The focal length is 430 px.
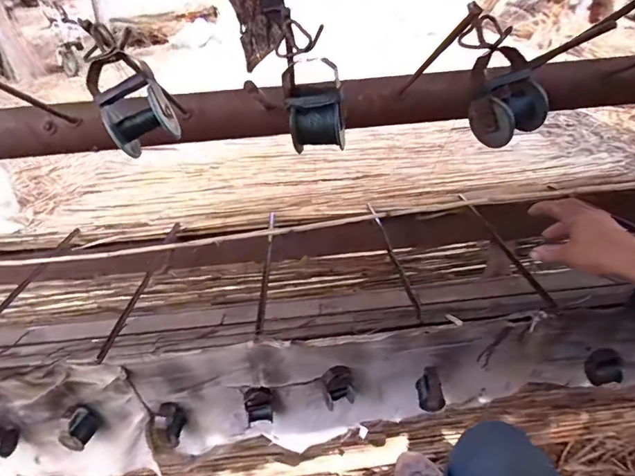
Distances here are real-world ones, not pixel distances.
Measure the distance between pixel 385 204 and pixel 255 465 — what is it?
6.180ft

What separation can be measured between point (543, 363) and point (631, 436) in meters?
0.63

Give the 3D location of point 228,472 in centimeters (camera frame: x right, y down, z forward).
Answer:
(-24.2, 63.7, 115.4)

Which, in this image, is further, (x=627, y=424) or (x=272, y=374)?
(x=627, y=424)

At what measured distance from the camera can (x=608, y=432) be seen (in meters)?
1.22

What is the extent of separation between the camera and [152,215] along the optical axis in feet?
7.71

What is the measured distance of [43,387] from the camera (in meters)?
0.71

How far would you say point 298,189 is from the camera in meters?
2.57

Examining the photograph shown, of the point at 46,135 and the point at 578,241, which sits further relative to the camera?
the point at 46,135

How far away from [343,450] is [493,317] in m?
0.70

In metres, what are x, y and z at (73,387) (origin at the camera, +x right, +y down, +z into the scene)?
(-0.407, 0.249, 0.713)

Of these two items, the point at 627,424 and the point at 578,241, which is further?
the point at 627,424

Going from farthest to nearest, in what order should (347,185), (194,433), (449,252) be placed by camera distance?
1. (347,185)
2. (449,252)
3. (194,433)

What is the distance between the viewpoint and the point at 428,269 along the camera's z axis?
95.9cm

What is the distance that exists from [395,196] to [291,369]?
2.15 meters

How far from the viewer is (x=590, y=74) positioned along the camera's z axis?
672 mm

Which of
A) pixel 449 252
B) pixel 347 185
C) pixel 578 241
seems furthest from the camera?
pixel 347 185

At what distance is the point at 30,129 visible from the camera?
59.3 centimetres

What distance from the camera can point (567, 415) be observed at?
4.096ft

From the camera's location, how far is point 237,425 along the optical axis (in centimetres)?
82.5

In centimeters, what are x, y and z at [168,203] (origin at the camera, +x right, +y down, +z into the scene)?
(-88.8, -20.9, 254.4)

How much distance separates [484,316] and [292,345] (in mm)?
319

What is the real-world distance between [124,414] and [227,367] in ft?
0.76
